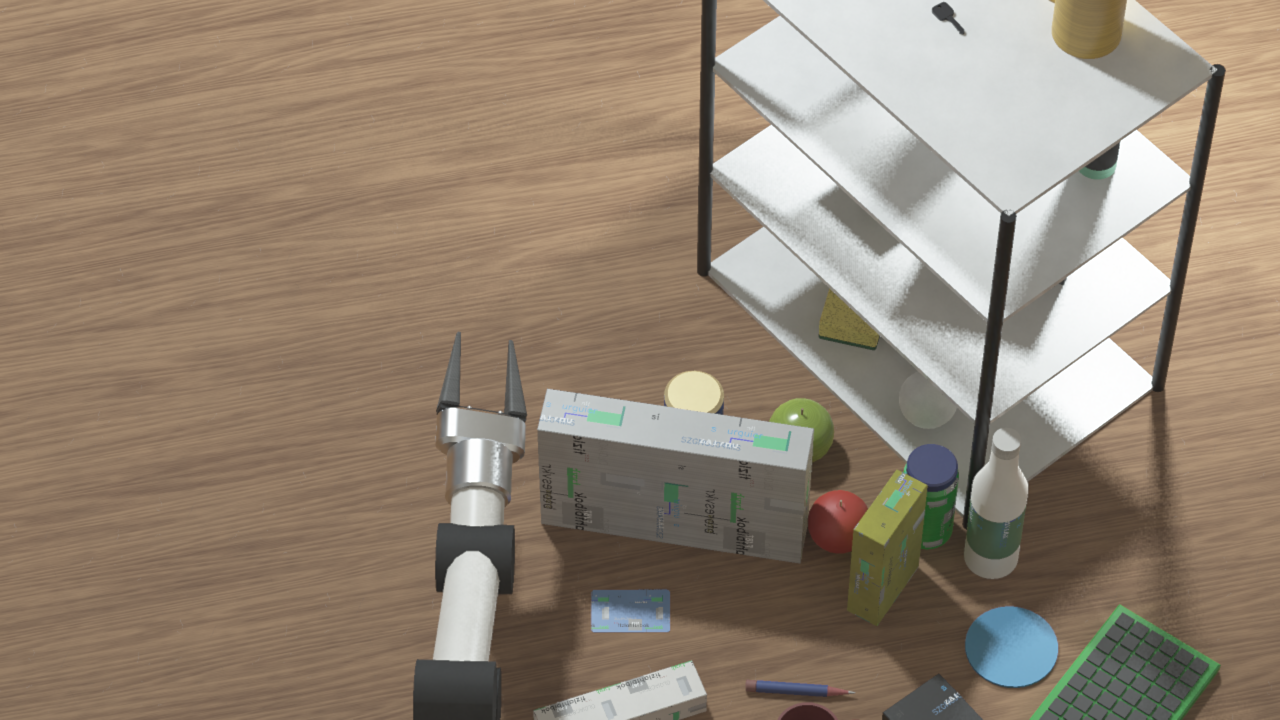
Question: For this image, determine the depth of the box near (x=886, y=547). (Unit: m) Answer in JSON.
Answer: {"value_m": 4.09}

Question: How far away from the viewer does the marker near (x=793, y=688) sit (m)? Answer in JSON.
Answer: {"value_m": 4.16}

Question: How far into the scene is the spot at (x=629, y=684), counting from the camera (m)? Answer in JSON.
Answer: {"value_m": 4.13}

Question: Need depth of the key near (x=946, y=14) from the camera. (Unit: m) Answer in JSON.
Answer: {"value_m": 3.97}

Question: How far away does the spot at (x=256, y=349) sit from the point where this was shot (m)? Answer in JSON.
Answer: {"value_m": 4.43}

Question: What's the z-distance of the spot at (x=461, y=597) from the camera (m)? Answer in JSON.
Answer: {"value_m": 3.94}

Question: Distance of the spot at (x=750, y=524) from the lens (m)? Answer in JSON.
Answer: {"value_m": 4.21}

Question: Tell me how far it is between the key near (x=946, y=14) and the box near (x=886, y=547). (Unit: m) Answer in JSON.
Answer: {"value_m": 0.57}

